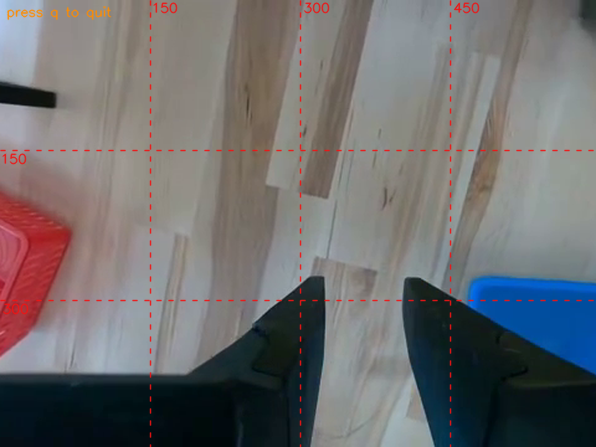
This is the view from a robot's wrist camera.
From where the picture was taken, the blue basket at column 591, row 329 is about 24.9 cm away.
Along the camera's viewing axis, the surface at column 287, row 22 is 26.8 cm out.
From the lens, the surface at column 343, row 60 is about 26.5 cm away.
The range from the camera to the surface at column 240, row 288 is 29.3 cm.
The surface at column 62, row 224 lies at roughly 31.0 cm from the camera.
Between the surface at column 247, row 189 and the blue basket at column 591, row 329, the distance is 25.1 cm.
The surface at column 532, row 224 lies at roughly 25.5 cm from the camera.
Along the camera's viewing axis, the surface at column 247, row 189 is 28.4 cm out.
